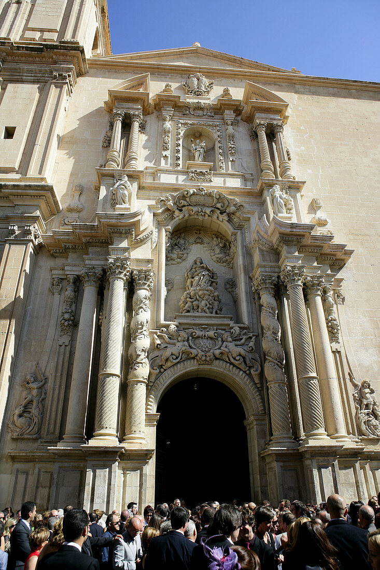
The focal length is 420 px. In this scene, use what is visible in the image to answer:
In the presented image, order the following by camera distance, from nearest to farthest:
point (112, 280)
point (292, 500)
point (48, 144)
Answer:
point (292, 500) < point (112, 280) < point (48, 144)

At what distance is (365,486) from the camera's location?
11.8m

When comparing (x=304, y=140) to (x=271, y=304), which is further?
(x=304, y=140)

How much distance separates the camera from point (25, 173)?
14.8 m

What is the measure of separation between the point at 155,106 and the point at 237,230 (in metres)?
6.91

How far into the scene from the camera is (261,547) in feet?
14.5

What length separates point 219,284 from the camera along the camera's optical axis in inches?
588

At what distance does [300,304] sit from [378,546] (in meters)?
10.3

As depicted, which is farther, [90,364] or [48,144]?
[48,144]

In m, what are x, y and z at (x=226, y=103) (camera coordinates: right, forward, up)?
(1.52, 17.73, 7.60)

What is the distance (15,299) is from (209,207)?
7235 mm

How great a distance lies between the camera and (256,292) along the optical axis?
13.9m

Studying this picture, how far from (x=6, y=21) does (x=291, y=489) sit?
21.4 meters

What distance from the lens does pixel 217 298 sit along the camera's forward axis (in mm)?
14234

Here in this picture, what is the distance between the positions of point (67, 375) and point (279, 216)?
840 cm

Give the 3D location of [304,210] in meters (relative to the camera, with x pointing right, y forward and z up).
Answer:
(4.35, 16.06, 2.83)

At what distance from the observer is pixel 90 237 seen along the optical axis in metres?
13.5

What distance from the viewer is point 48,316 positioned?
13.1 metres

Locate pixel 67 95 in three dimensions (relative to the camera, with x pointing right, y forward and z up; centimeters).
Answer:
(-499, 1723, 774)

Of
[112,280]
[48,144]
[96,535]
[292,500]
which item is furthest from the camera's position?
[48,144]

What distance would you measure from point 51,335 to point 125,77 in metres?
12.2

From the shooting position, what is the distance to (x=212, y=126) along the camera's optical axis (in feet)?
58.0

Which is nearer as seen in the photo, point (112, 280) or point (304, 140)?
point (112, 280)
